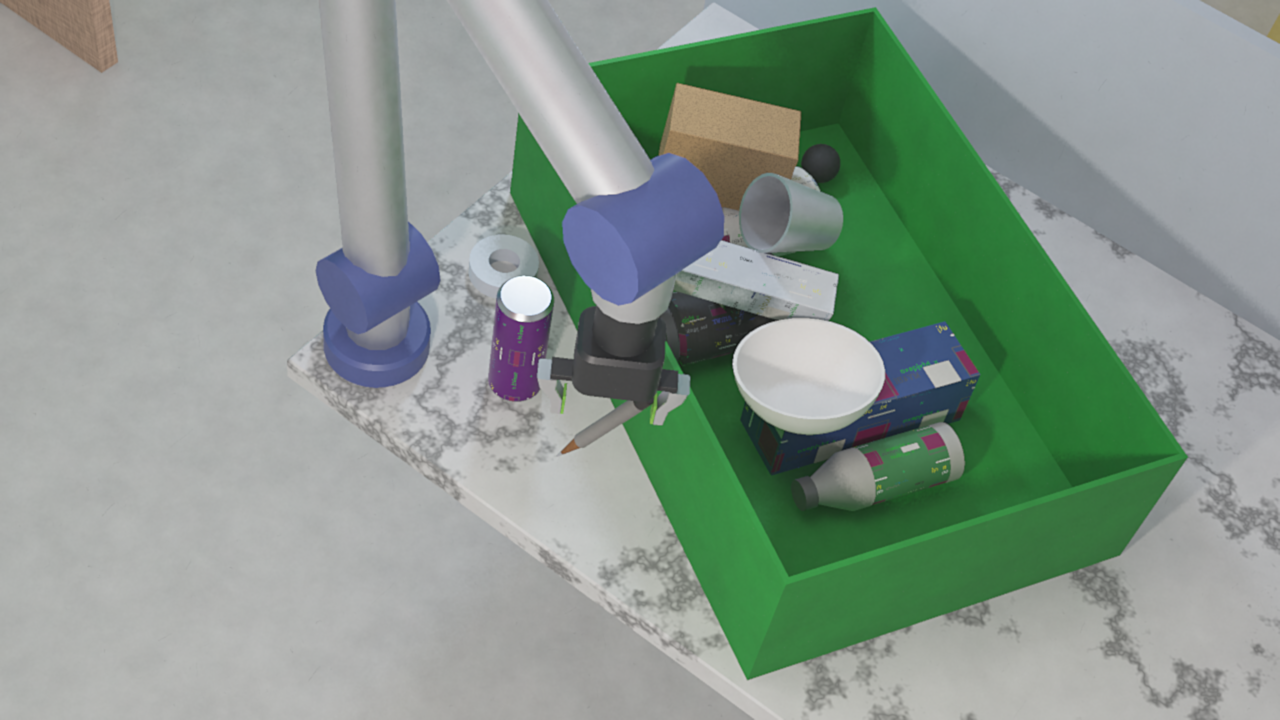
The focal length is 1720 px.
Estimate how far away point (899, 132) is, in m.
1.827
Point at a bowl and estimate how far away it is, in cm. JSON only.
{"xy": [808, 374], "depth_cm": 162.1}
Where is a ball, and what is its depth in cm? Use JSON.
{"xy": [821, 162], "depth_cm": 185.5}
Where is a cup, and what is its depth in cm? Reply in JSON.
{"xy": [774, 216], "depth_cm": 166.7}
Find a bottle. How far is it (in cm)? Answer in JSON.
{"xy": [883, 470], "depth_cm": 159.9}
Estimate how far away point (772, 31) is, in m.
1.777
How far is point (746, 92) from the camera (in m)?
1.838
